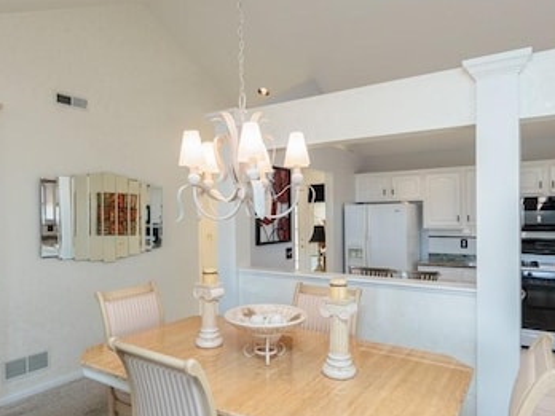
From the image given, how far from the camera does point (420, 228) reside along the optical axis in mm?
5718

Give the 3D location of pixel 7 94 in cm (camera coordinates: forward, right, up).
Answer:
(318, -216, 89)

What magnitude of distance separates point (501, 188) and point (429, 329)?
0.98 m

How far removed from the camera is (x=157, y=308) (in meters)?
2.76

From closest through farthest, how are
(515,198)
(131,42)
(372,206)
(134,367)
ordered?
(134,367), (515,198), (131,42), (372,206)

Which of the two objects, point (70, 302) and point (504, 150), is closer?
point (504, 150)

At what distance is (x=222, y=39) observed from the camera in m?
4.51

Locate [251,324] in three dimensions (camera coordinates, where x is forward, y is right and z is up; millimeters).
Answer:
(1951, -132, -576)

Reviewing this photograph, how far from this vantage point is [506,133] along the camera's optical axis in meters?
2.34

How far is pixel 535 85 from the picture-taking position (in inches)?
90.6

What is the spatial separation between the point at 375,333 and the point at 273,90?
3286 millimetres

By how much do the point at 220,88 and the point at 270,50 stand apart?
1154 millimetres

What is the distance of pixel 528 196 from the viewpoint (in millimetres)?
4835

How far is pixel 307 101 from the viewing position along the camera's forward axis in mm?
3148

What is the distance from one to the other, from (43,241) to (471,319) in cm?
335

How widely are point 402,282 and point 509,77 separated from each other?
1.39 m

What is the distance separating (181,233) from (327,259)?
212 cm

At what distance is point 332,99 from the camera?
303 centimetres

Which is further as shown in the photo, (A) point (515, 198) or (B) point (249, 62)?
(B) point (249, 62)

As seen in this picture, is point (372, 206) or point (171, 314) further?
point (372, 206)

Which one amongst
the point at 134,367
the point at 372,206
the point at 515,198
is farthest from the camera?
the point at 372,206

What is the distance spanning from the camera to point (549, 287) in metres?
4.27

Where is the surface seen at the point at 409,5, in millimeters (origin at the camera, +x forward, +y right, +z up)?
(3577, 1124, 1729)
